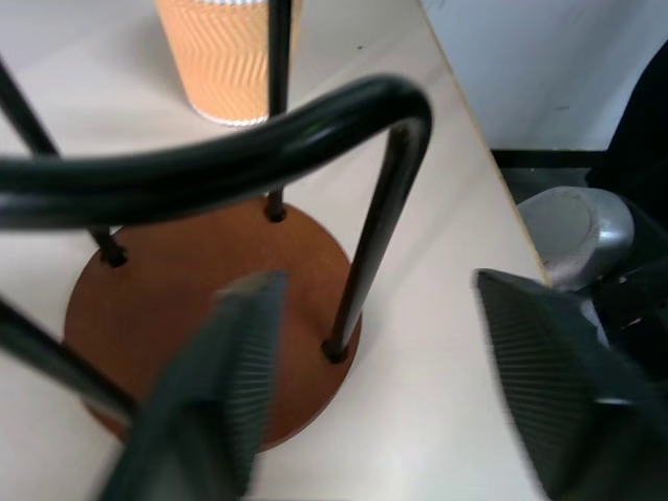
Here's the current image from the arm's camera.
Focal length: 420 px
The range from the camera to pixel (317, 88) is 242 millimeters.
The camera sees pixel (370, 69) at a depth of 256 millimeters.
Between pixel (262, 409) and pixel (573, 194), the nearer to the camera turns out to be pixel (262, 409).
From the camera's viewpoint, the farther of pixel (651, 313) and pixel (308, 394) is pixel (651, 313).
